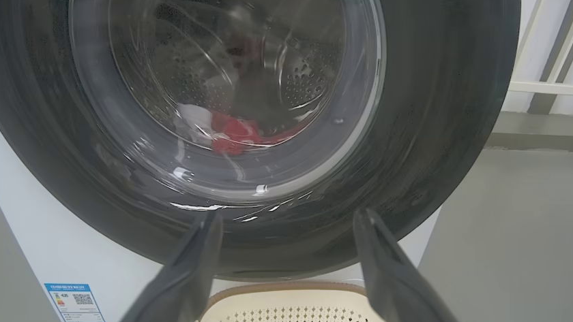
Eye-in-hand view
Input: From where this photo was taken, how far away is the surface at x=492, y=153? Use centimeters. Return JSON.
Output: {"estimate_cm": 124.6}
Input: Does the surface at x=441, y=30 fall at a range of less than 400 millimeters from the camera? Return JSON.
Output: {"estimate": true}
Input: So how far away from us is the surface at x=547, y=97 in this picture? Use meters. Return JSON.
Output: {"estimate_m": 1.432}
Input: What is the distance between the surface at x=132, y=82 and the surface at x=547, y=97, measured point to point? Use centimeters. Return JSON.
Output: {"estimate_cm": 170.2}
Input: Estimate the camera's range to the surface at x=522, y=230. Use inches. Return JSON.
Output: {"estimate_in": 33.8}
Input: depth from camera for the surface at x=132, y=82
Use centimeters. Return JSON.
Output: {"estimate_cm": 39.9}
